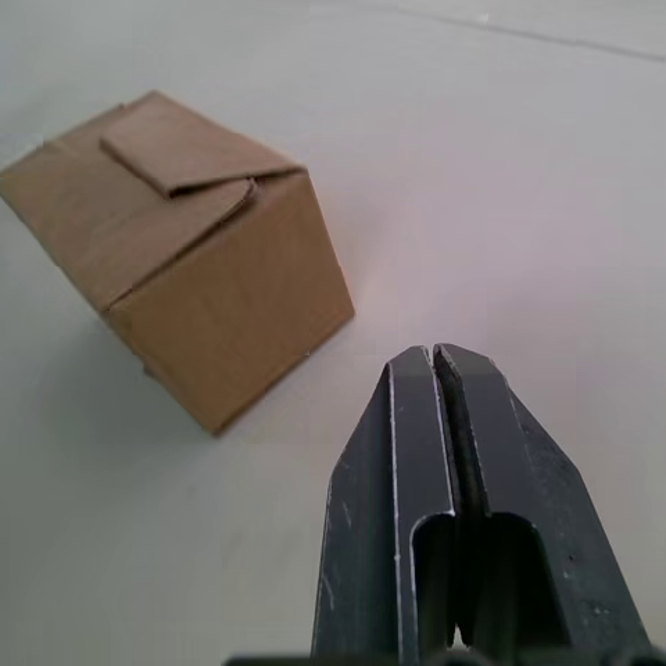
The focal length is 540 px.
### Estimate the box at pixel (183, 228)'s real width, not how big it looks in the image. Give it in mm. Tell me briefly.
Looks like 68mm.

### Tell me how long the box at pixel (183, 228) is, end to end. Give it in mm. Tell me briefly.
Best guess, 125mm.

